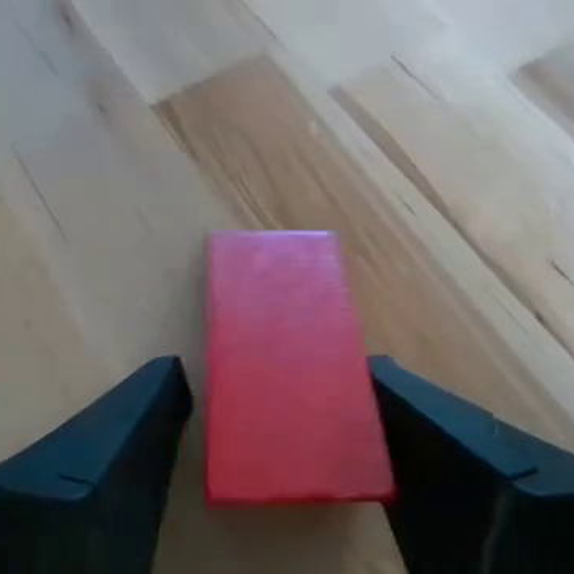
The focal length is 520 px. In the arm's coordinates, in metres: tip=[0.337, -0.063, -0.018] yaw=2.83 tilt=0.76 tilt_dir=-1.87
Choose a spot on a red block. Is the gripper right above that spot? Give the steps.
Red block: pixel (289, 367)
Spot straight below the gripper: (272, 376)
Error right in the picture: about 0.002 m
Error up in the picture: about -0.005 m
Picture right, in the arm's axes = (cos(yaw), sin(yaw)) = (cos(2.83), sin(2.83)) = (-0.952, 0.307)
Picture up, in the arm's axes = (-sin(yaw), cos(yaw)) = (-0.307, -0.952)
Move = error right * picture right + error up * picture up = 0.002 * (-0.952, 0.307) + (-0.005) * (-0.307, -0.952) = (0.000, 0.005) m
Goal = tip + move = (0.337, -0.063) + (0.000, 0.005) = (0.337, -0.058) m
Length of the move = sqrt(0.000^2 + 0.005^2) = 0.005 m
Lined up (within 0.02 m)? 0.005 < 0.02, so yes
